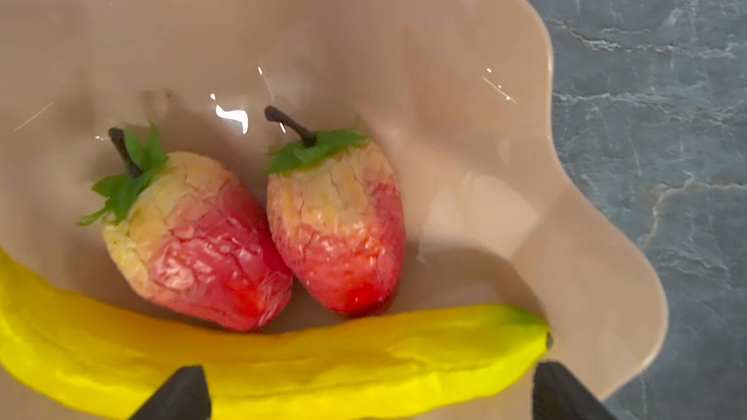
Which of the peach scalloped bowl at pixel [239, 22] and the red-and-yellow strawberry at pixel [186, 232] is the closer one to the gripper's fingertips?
the red-and-yellow strawberry
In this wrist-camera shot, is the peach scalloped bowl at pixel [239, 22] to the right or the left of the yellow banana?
right
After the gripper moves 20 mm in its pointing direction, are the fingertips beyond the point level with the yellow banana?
nope
